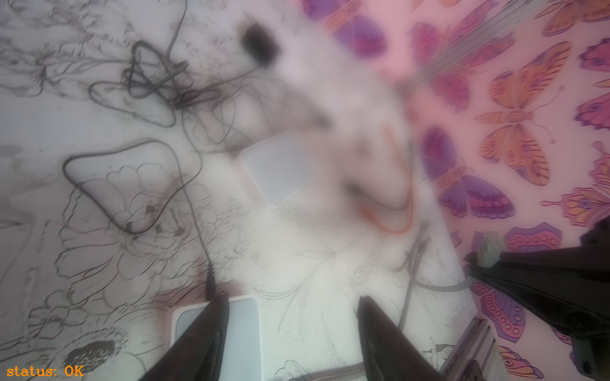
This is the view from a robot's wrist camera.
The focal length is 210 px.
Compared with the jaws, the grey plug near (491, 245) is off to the right.
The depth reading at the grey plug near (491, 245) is 15.2 cm.
